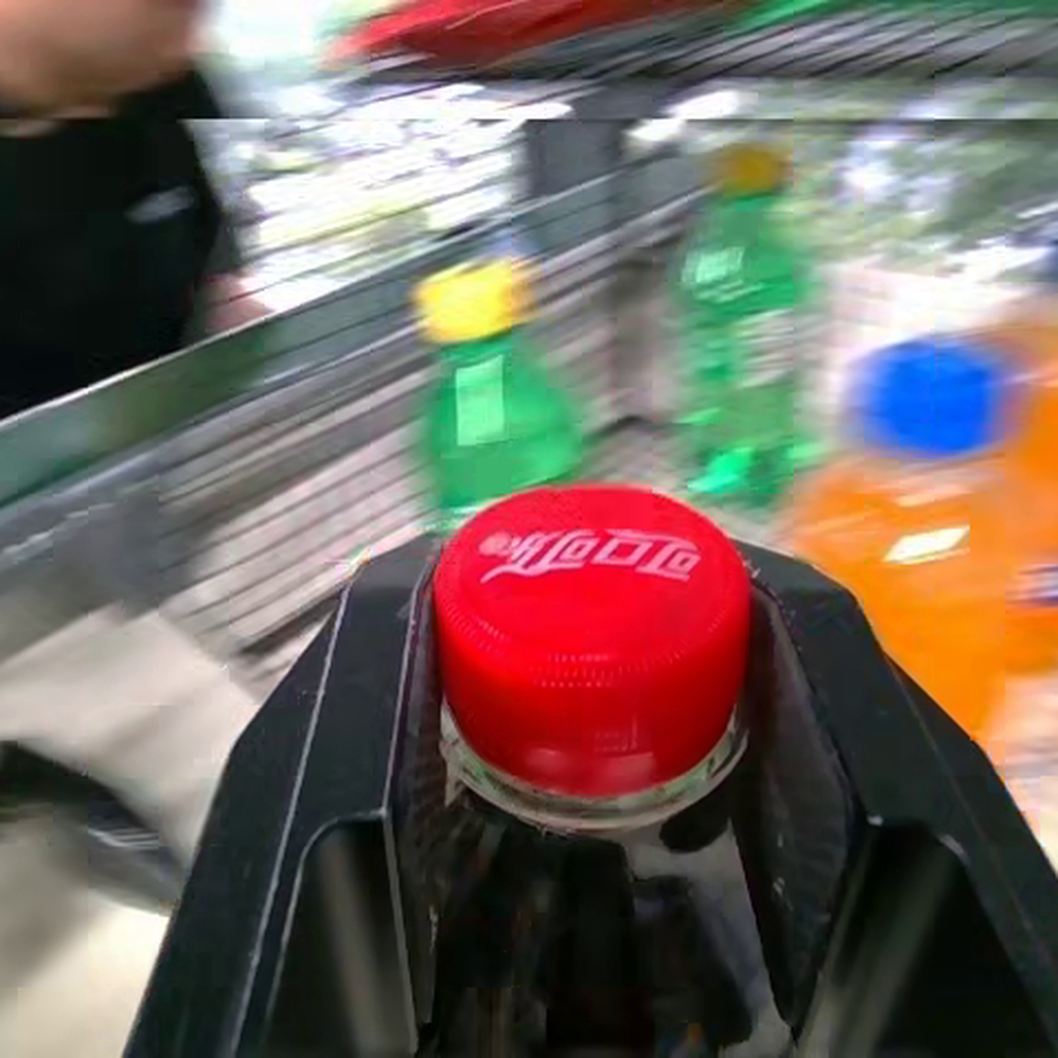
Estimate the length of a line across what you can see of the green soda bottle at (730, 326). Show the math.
True size ≈ 5.6 cm
Edge pixels: (680, 328), (808, 324)
Size in the image = √((808 − 680)² + (328 − 324)²) = 128 px
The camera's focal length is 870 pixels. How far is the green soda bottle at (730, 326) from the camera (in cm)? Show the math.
Depth = focal length × true size ÷ size in the image = 870 × 5.6 ÷ 128 = 38.1 cm
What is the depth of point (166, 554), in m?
0.388
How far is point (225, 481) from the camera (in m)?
0.407
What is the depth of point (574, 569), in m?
0.080
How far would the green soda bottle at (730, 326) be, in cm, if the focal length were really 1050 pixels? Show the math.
Depth = focal length × true size ÷ size in the image = 1050 × 5.6 ÷ 128 = 45.9 cm
